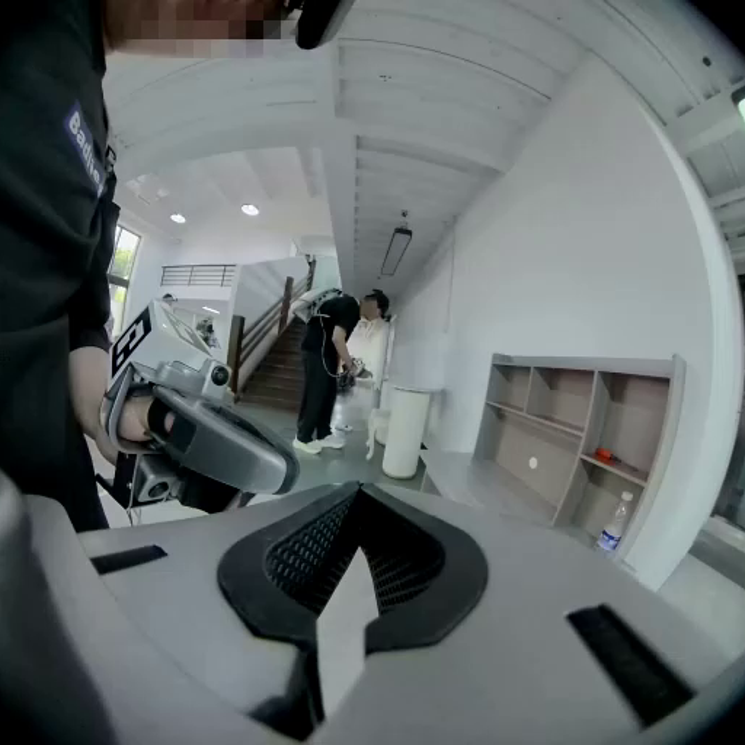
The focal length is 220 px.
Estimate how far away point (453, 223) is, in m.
2.036
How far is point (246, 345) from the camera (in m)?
2.997
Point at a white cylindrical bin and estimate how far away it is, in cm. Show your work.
Position in the image: (409, 402)
Opposite edges: (388, 430), (423, 434)
Size in pixels = sqrt((423 - 388)^2 + (434 - 430)^2) = 35 px
Actual size ≈ 26.8 cm
Depth = focal length * actual size / size in pixels = 220 * 26.8 / 35 = 168.5 cm
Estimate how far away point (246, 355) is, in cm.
302.2
